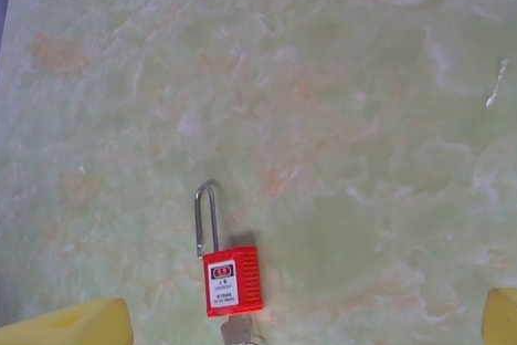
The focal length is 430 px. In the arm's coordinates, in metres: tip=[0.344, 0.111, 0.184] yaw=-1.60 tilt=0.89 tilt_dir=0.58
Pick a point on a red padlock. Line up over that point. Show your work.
Red padlock: at (231, 281)
Where the gripper would land: (493, 277)
Gap right in the picture ~ -0.169 m
Gap up in the picture ~ -0.002 m
Picture right, in the arm's axes = (cos(yaw), sin(yaw)) = (cos(-1.60), sin(-1.60)) = (-0.029, -1.000)
Picture up, in the arm's axes = (-sin(yaw), cos(yaw)) = (1.000, -0.029)
Move = gap right * picture right + gap up * picture up = -0.169 * (-0.029, -1.000) + (-0.002) * (1.000, -0.029) = (0.003, 0.169) m
New position = tip + move = (0.344, 0.111) + (0.003, 0.169) = (0.347, 0.280) m
Distance to move = sqrt(0.003**2 + 0.169**2) = 0.169 m
Lined up before moving (within 0.02 m)? 0.169 >= 0.02, so no
